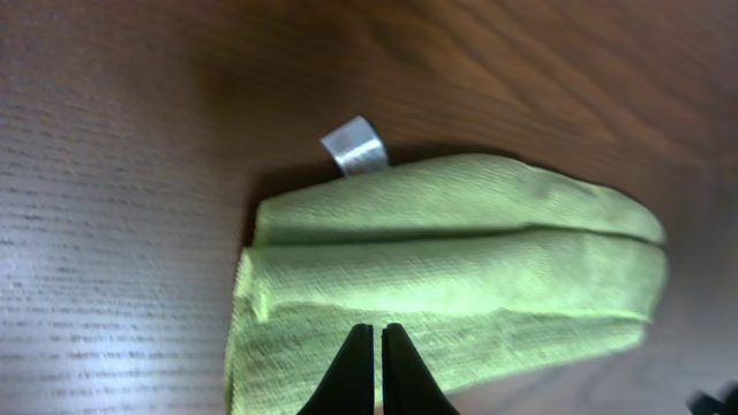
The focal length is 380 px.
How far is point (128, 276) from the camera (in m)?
0.141
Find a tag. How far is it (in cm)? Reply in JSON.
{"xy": [354, 145], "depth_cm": 17.0}
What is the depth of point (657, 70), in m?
0.262
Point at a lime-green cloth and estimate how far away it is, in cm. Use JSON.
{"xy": [486, 251], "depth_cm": 19.0}
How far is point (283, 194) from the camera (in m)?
0.154
